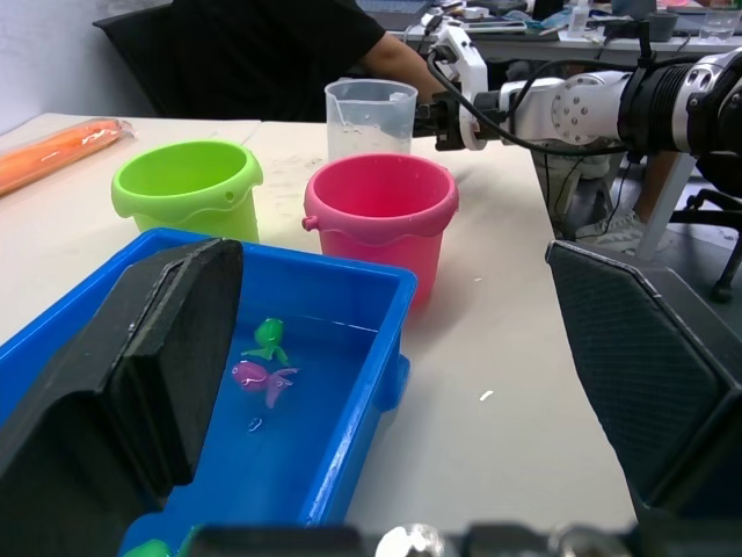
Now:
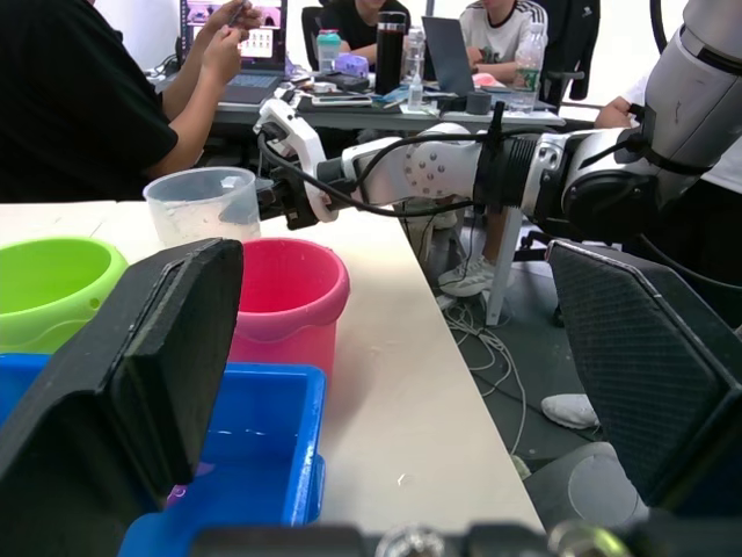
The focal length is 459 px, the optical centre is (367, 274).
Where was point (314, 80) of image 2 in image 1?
[466, 5]
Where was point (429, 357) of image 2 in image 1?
[535, 292]
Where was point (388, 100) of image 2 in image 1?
[546, 26]
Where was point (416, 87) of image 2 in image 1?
[581, 10]
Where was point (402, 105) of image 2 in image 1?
[562, 31]
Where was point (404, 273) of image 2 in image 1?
[526, 207]
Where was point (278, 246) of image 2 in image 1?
[395, 161]
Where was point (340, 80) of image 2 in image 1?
[494, 4]
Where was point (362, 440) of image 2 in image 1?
[450, 354]
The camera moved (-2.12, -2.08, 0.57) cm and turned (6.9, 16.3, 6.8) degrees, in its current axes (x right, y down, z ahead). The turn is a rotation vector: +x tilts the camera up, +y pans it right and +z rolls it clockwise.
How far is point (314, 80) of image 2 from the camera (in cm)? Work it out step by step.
In image 1: (466, 5)
Lens distortion: small
Without the rotation = (466, 5) rotated by (-6.9, -16.3, -6.8) degrees = (305, 76)
Disparity in x = 305 - 314 = -9 px, too small to triangulate
Depth by eye: about 134.4 cm
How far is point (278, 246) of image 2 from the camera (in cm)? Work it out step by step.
In image 1: (395, 161)
Lens distortion: small
Without the rotation = (395, 161) rotated by (-6.9, -16.3, -6.8) degrees = (253, 222)
Disparity in x = 253 - 278 = -25 px
Pixels from centre = 253 - 367 = -114 px
Depth = (focal length * move right - pixels from centre * move ahead) / disparity = (459 * (-2.12) - (-114) * 0.57) / (-25) = (-973.08 - (-64.98)) / (-25) = -908.1 / (-25) = 36.3 cm
